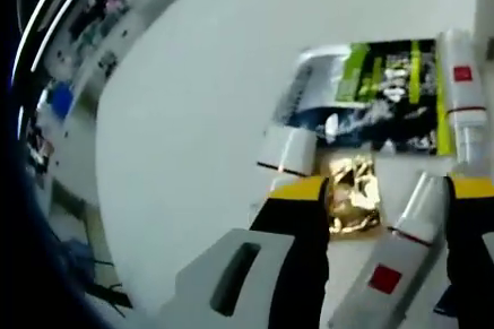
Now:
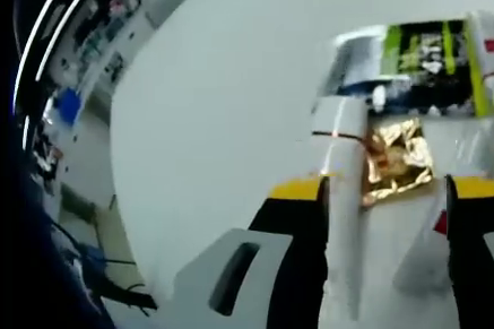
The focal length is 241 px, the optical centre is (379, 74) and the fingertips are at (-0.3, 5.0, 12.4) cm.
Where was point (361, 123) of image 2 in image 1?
[307, 160]
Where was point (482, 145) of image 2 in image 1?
[437, 190]
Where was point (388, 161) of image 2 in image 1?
[334, 198]
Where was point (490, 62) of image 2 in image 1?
[457, 94]
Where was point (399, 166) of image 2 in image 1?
[345, 206]
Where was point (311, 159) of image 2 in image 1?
[259, 190]
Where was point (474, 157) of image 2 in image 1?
[425, 204]
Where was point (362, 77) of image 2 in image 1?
[317, 102]
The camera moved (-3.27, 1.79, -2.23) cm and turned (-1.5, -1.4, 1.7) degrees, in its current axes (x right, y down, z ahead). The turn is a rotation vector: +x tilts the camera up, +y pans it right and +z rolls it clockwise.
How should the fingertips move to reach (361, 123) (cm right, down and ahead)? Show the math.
Match in image 1: (307, 160)
Lens distortion: too large to triangulate
Depth ≈ 18.3 cm
Right of the camera = (x − centre x) × depth / focal length = (361 − 379) × 18.3 / 241 = -1.4 cm
Down from the camera = (y − centre y) × depth / focal length = (123 − 74) × 18.3 / 241 = 3.7 cm
From the fingertips = (right, down, depth) − fingertips = (-1.4, 3.7, 18.3) − (-0.3, 5.0, 12.4) = (-1.1, -1.3, 5.9) cm
Between the fingers? no
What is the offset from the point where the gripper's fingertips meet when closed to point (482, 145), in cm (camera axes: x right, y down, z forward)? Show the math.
Match in image 1: (437, 190)
Lens distortion: too large to triangulate
Depth ≈ 15.5 cm
Right of the camera ≈ 7.3 cm
Down from the camera ≈ 5.0 cm
From the fingertips = (right, down, depth) − fingertips = (7.3, 5.0, 15.5) − (-0.3, 5.0, 12.4) = (7.6, 0.0, 3.1) cm
Between the fingers? no
